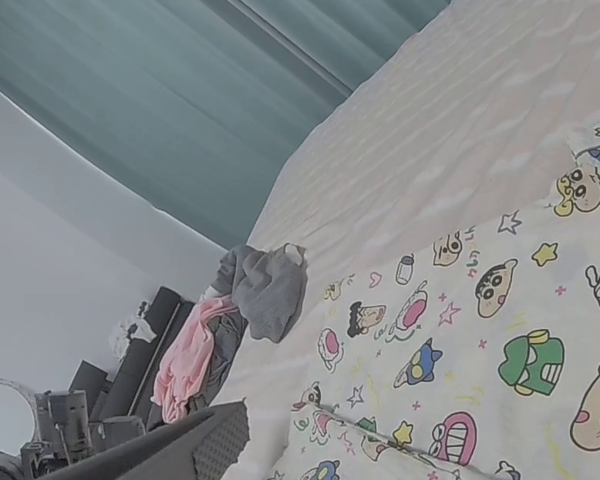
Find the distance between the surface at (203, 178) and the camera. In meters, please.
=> 2.420 m.
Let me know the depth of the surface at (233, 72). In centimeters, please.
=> 181.3 cm.
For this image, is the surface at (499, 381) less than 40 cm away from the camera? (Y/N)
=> Y.
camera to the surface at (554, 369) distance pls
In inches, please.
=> 8.5 in.
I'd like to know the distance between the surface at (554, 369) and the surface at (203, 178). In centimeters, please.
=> 236.6 cm.
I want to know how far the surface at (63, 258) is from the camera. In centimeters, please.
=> 252.3 cm.
